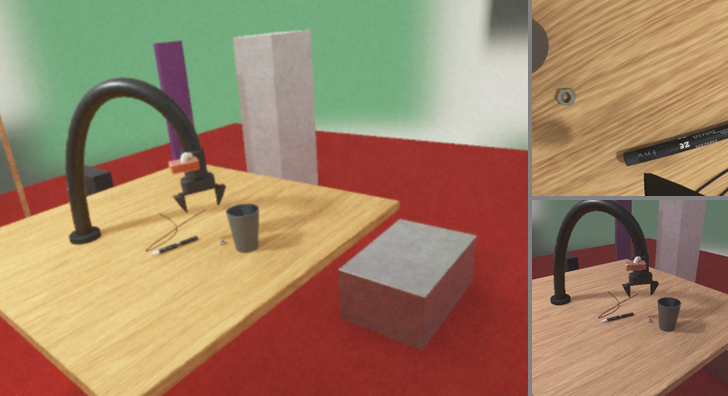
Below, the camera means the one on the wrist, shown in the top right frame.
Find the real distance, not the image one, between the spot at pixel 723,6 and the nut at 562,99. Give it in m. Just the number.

0.187

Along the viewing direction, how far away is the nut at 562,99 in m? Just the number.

0.235

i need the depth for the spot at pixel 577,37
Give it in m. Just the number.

0.232

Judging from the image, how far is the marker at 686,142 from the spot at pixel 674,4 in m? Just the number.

0.136

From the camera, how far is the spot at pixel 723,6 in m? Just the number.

0.219

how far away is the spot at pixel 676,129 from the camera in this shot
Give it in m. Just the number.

0.238

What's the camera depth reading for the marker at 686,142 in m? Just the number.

0.225

